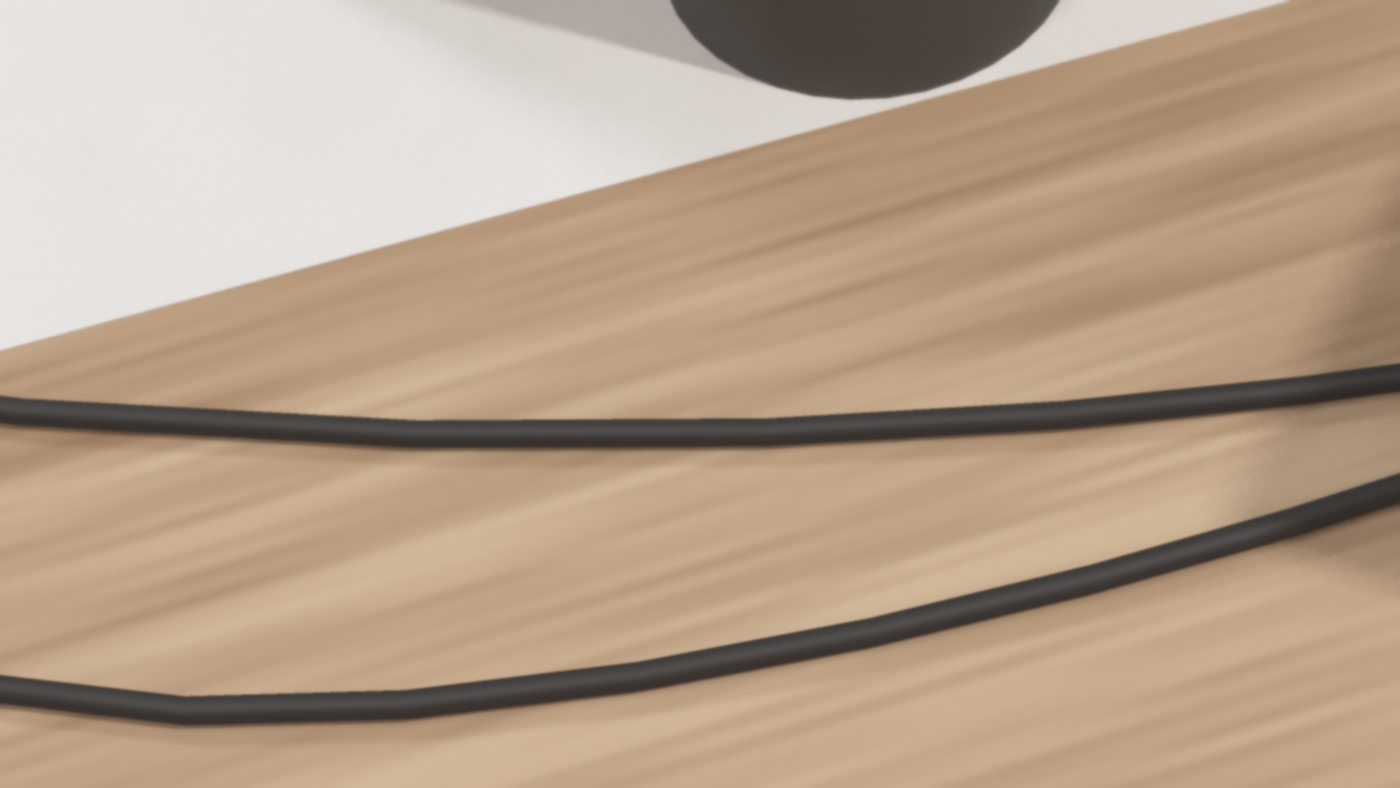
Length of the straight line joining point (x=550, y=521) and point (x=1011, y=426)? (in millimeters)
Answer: 60 mm
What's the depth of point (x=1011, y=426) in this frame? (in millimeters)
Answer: 410 mm
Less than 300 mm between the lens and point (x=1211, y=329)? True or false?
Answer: false
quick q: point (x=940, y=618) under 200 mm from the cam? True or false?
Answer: false
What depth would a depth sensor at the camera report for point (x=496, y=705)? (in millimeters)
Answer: 393 mm
